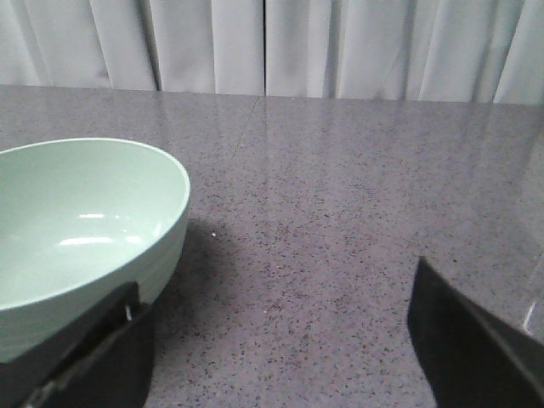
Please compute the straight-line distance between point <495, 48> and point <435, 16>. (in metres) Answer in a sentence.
I get 0.111 m.
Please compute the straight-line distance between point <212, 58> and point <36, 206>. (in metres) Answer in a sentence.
I get 0.451 m.
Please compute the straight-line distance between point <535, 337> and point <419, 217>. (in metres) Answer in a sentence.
I get 0.153 m.
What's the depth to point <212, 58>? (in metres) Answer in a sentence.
It's roughly 0.727 m from the lens.
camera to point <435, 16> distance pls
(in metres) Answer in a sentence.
That's 0.637 m.
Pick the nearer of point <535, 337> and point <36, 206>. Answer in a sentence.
Point <535, 337> is closest.
